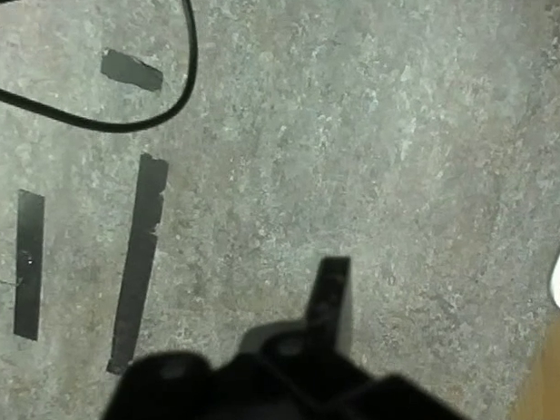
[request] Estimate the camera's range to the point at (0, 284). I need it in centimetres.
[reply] About 137 centimetres from the camera.
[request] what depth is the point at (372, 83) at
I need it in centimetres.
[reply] Roughly 99 centimetres.
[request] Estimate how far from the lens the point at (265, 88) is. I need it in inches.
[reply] Roughly 41 inches from the viewpoint.
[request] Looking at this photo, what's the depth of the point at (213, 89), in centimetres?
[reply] Maybe 107 centimetres.
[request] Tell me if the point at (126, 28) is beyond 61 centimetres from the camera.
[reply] Yes.
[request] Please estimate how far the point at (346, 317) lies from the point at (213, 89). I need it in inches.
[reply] Around 38 inches.
